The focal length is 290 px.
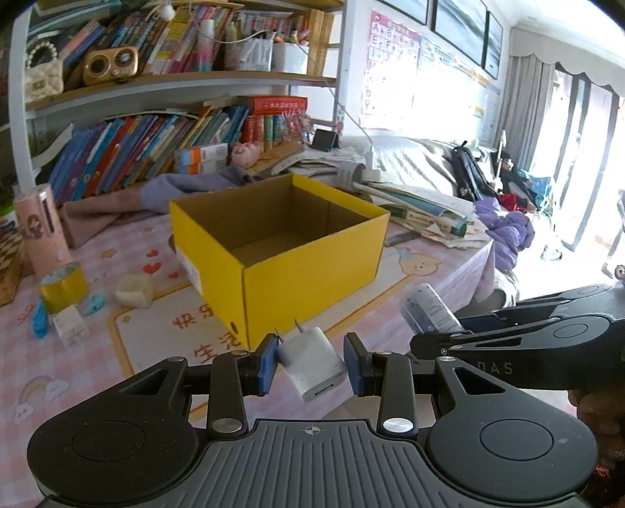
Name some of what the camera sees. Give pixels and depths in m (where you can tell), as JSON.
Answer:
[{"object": "open yellow cardboard box", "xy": [313, 266], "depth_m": 0.334}, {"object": "small white box", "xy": [70, 328], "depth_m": 0.277}, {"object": "yellow tape roll", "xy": [63, 287], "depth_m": 0.309}, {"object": "white plug charger", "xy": [311, 362], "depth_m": 0.131}, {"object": "pink tumbler", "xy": [43, 231]}]

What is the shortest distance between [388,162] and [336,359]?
1335mm

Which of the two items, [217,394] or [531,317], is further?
[531,317]

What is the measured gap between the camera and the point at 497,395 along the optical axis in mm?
63

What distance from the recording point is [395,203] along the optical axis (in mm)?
668

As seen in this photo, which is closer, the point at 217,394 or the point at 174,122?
the point at 217,394

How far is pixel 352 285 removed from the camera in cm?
42.5

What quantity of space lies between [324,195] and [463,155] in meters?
1.701

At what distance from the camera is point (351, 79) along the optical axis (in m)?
1.222

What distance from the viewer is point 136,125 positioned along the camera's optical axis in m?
0.598

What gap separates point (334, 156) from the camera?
802 mm

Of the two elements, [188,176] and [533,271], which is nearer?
[188,176]

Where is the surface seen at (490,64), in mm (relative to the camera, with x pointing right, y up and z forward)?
(1748, 2027, 1940)

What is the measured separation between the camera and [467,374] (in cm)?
8.1

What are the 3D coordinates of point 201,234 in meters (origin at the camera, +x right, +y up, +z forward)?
(-0.131, 0.041, 0.320)

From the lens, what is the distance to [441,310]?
202 millimetres

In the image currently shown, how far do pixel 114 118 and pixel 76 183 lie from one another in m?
0.196

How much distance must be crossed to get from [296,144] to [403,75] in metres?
1.127
